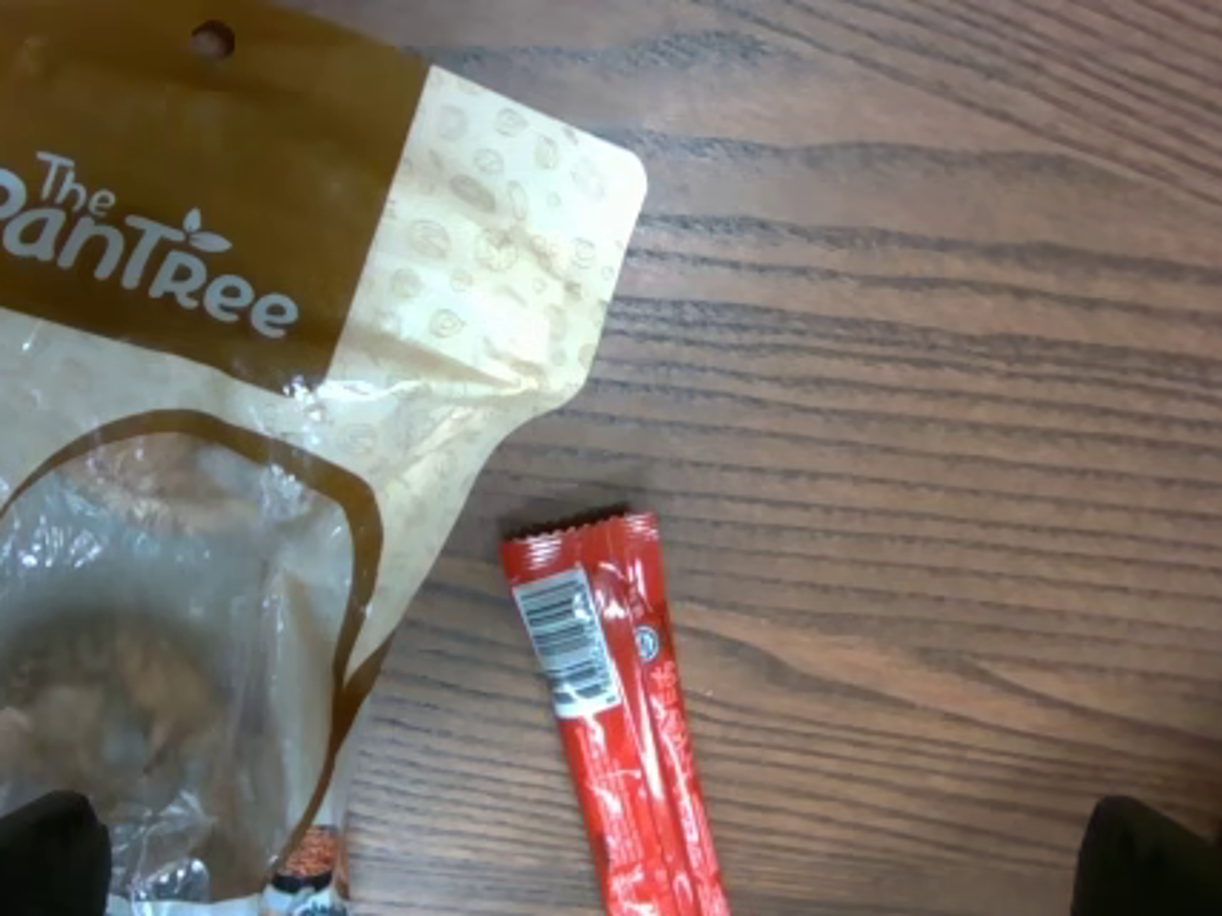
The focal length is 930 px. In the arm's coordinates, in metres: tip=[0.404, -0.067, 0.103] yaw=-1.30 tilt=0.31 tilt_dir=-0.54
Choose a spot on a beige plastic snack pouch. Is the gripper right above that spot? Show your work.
Beige plastic snack pouch: at (141, 270)
Going straight down, the gripper lands at: (458, 552)
Error right in the picture ≈ -0.053 m
Error up in the picture ≈ 0.057 m
Picture right, in the arm's axes = (cos(yaw), sin(yaw)) = (cos(-1.30), sin(-1.30)) = (0.267, -0.964)
Picture up, in the arm's axes = (-sin(yaw), cos(yaw)) = (0.964, 0.267)
Move = error right · picture right + error up · picture up = -0.053 · (0.267, -0.964) + 0.057 · (0.964, 0.267) = (0.041, 0.066) m
Target = tip + move = (0.404, -0.067) + (0.041, 0.066) = (0.445, -0.001) m
Distance to move = √(0.041² + 0.066²) = 0.078 m
Lined up (within 0.02 m)? 0.078 ≥ 0.02, so no
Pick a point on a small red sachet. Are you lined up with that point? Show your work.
Small red sachet: at (588, 582)
Going straight down, the gripper lands at: (458, 552)
Error right in the picture ≈ 0.025 m
Error up in the picture ≈ -0.006 m
Picture right, in the arm's axes = (cos(yaw), sin(yaw)) = (cos(-1.30), sin(-1.30)) = (0.267, -0.964)
Picture up, in the arm's axes = (-sin(yaw), cos(yaw)) = (0.964, 0.267)
Move = error right · picture right + error up · picture up = 0.025 · (0.267, -0.964) + (-0.006) · (0.964, 0.267) = (0.001, -0.026) m
Target = tip + move = (0.404, -0.067) + (0.001, -0.026) = (0.405, -0.093) m
Distance to move = √(0.001² + (-0.026)²) = 0.026 m
Lined up (within 0.02 m)? 0.026 ≥ 0.02, so no
